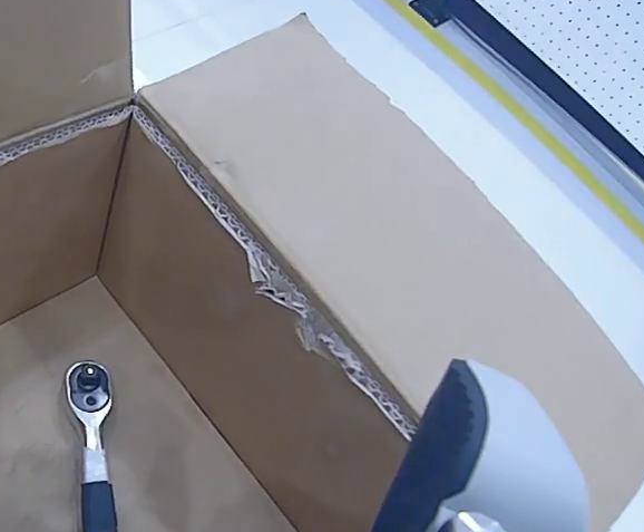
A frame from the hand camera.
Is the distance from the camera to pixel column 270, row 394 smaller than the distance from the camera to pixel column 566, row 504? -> nope
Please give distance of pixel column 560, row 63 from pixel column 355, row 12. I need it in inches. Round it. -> 30
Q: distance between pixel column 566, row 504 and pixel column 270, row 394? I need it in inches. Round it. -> 9
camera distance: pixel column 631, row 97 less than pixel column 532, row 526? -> nope
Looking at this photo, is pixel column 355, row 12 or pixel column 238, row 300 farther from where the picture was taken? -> pixel column 355, row 12
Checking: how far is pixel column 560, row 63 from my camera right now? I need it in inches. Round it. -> 87
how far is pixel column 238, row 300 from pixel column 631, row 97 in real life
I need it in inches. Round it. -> 87
